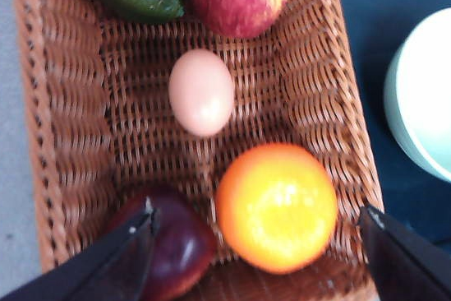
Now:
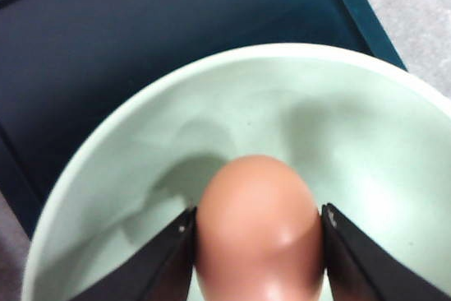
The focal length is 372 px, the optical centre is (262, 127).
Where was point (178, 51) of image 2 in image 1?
[418, 17]
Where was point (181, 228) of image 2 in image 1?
on the gripper
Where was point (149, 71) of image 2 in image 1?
[405, 19]
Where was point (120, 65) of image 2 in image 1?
[395, 12]
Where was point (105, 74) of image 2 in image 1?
[388, 13]
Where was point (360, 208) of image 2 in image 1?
out of view
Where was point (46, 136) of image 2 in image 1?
[360, 26]
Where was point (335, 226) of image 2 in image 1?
on the gripper
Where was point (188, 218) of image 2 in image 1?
on the gripper
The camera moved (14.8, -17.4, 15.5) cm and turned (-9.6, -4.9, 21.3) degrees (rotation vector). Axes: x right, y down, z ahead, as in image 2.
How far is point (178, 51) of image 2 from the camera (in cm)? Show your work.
In image 1: (418, 17)
Lens distortion: small
Without the rotation = (418, 17) rotated by (9.6, 4.9, -21.3) degrees = (401, -123)
Parallax in x = 401 - 178 = 223 px
Pixels from centre = 401 - 262 = 139 px
Depth = (focal length * move right - pixels from centre * move ahead) / parallax = (372 * 14.8 - 139 * 15.5) / 223 = (5505.6 - 2154.5) / 223 = 3351.1 / 223 = 15.0 cm
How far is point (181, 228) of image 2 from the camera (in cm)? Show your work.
In image 1: it moves with the camera, so can't triangulate
Depth by eye ~ 10.7 cm
